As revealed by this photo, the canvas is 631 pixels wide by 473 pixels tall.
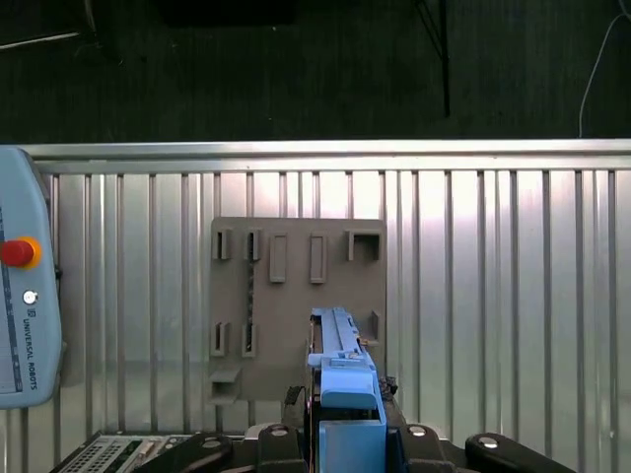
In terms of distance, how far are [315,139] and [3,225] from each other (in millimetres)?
978

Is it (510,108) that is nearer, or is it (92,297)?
(92,297)

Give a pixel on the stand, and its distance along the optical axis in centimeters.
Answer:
[297,297], 45.7 centimeters

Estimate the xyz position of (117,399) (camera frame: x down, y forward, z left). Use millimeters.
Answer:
(192, 467, 239)

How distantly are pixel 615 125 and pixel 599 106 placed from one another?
8.1 cm

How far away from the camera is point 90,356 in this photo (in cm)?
46.8

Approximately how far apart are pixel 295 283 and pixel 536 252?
0.959ft

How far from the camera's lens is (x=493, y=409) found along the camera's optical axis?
1.527ft

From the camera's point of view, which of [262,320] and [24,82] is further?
[24,82]

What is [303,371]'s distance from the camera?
1.501ft

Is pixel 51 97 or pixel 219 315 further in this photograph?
pixel 51 97

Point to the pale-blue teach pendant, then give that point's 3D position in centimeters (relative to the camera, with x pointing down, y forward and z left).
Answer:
(20, 336), at (10.6, 42.8, 32.8)

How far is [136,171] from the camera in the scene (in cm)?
46.8

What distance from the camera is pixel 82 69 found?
4.251 ft

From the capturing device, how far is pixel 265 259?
1.500 ft

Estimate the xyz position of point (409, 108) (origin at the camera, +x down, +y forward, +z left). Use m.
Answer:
(-0.435, 1.279, -0.309)

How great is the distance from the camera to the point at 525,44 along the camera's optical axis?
1282mm

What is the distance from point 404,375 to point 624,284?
28.7 centimetres

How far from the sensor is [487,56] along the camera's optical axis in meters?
1.280
